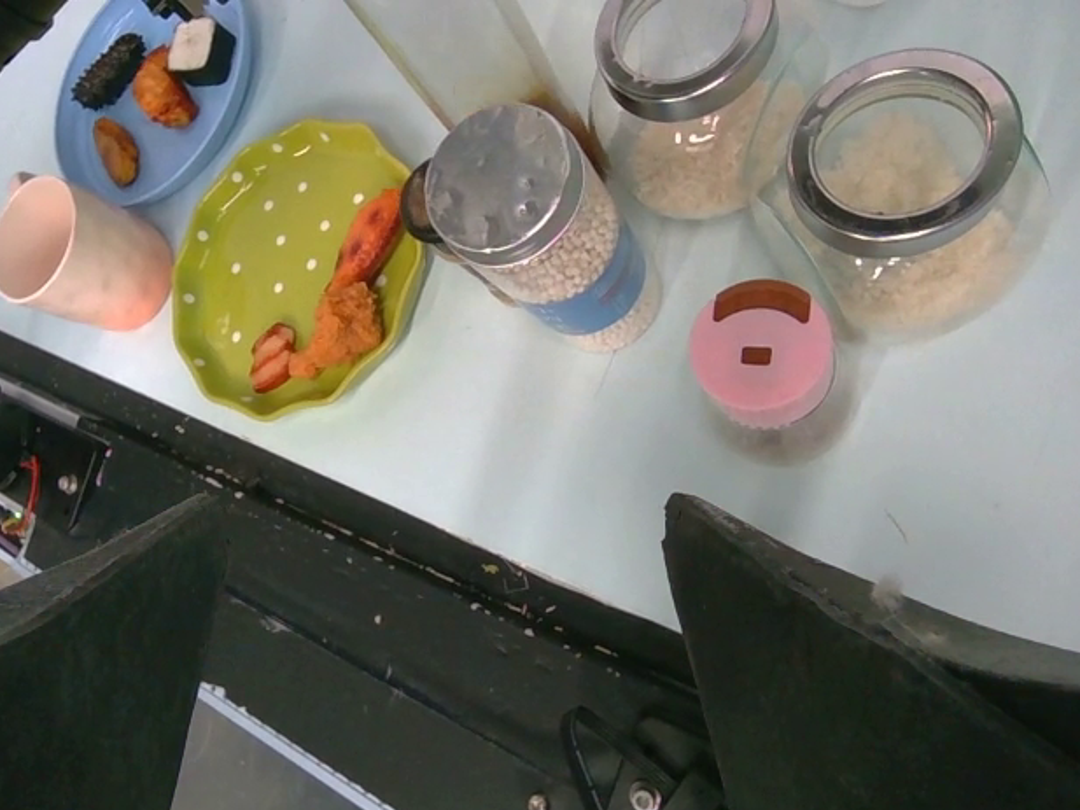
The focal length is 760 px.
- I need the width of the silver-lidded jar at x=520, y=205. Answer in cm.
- 6 centimeters
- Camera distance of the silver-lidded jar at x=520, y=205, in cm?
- 26 centimeters
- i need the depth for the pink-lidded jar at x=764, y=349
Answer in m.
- 0.26 meters
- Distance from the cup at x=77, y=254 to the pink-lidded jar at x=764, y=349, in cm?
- 41 centimeters
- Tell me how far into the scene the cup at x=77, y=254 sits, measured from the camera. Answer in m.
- 0.47 meters
